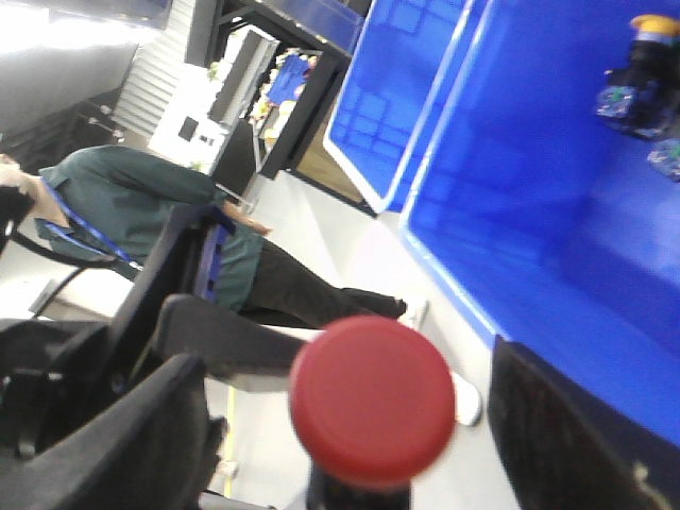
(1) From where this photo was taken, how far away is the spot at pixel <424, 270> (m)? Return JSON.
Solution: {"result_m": 0.400}
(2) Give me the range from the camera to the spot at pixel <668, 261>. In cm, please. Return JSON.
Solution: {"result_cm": 39.0}
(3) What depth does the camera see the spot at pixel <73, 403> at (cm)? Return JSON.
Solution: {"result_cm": 15.8}
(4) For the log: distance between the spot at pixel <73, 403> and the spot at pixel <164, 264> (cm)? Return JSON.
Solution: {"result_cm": 5.3}
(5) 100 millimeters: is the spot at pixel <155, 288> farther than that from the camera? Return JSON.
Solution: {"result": true}
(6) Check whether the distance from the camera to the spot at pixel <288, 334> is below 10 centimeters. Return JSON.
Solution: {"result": false}
